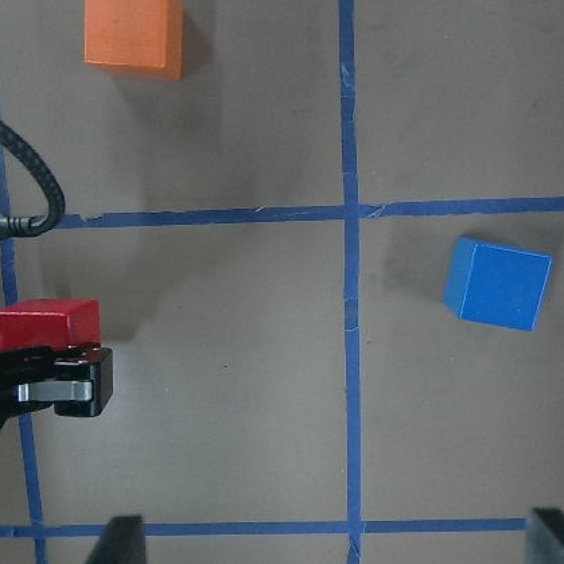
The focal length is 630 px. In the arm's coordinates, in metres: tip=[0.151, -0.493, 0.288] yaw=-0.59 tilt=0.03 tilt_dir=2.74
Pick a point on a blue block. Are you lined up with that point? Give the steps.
Blue block: at (496, 280)
Spot straight below the gripper: (316, 332)
Offset right in the picture ≈ 0.112 m
Offset up in the picture ≈ 0.039 m
Picture right, in the arm's axes = (cos(yaw), sin(yaw)) = (cos(-0.59), sin(-0.59)) = (0.831, -0.556)
Picture up, in the arm's axes = (-sin(yaw), cos(yaw)) = (0.556, 0.831)
Move = offset right × picture right + offset up × picture up = 0.112 × (0.831, -0.556) + 0.039 × (0.556, 0.831) = (0.115, -0.030) m
Goal = tip + move = (0.151, -0.493) + (0.115, -0.030) = (0.266, -0.523) m
Length of the move = √(0.115² + (-0.030)²) = 0.119 m
Lined up (within 0.02 m)? 0.119 ≥ 0.02, so no
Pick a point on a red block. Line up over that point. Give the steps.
Red block: at (30, 323)
Spot straight below the gripper: (316, 332)
Offset right in the picture ≈ -0.151 m
Offset up in the picture ≈ 0.030 m
Picture right, in the arm's axes = (cos(yaw), sin(yaw)) = (cos(-0.59), sin(-0.59)) = (0.831, -0.556)
Picture up, in the arm's axes = (-sin(yaw), cos(yaw)) = (0.556, 0.831)
Move = offset right × picture right + offset up × picture up = -0.151 × (0.831, -0.556) + 0.030 × (0.556, 0.831) = (-0.109, 0.109) m
Goal = tip + move = (0.151, -0.493) + (-0.109, 0.109) = (0.042, -0.384) m
Length of the move = √((-0.109)² + 0.109²) = 0.154 m
Lined up to begin with (within 0.02 m)? 0.154 ≥ 0.02, so no
